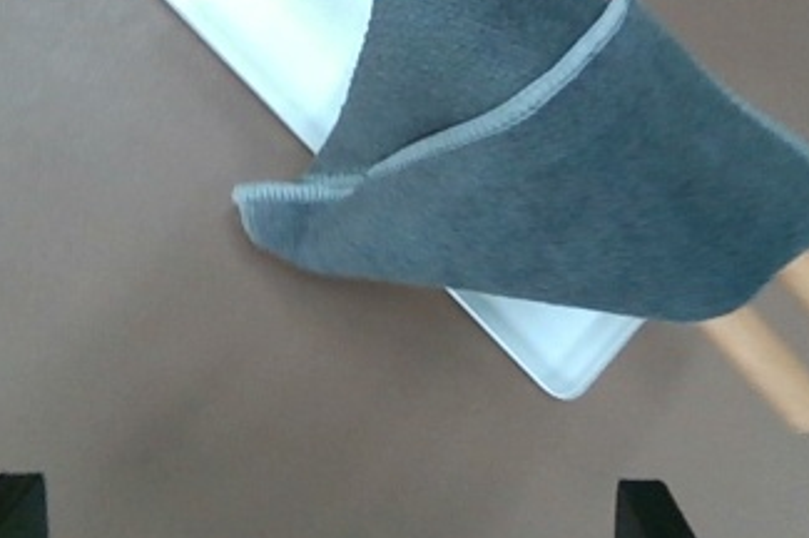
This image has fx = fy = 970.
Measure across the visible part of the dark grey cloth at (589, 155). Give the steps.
Real size ≈ 11.5 cm
Endpoints: (372, 16), (772, 272)
Apparent size = √((772 - 372)² + (272 - 16)²) = 475 px
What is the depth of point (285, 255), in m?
0.348
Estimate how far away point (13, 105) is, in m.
0.336
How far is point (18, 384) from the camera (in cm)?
33.0
